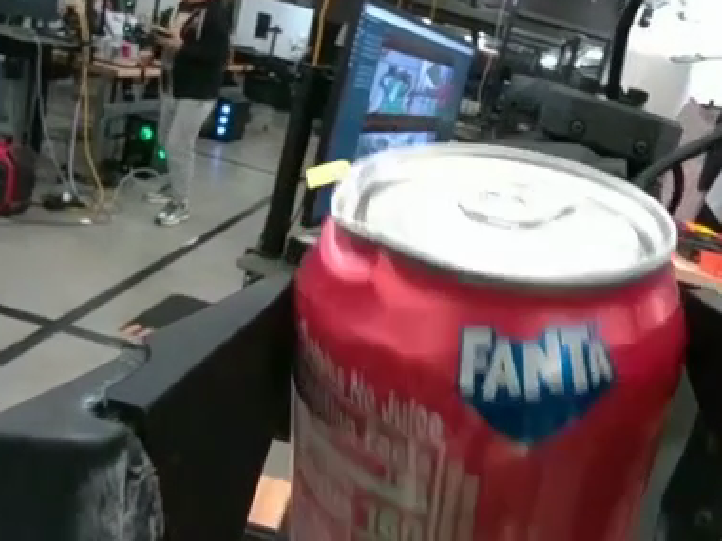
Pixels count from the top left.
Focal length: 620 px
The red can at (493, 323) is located 31 millimeters from the end effector's fingertips.
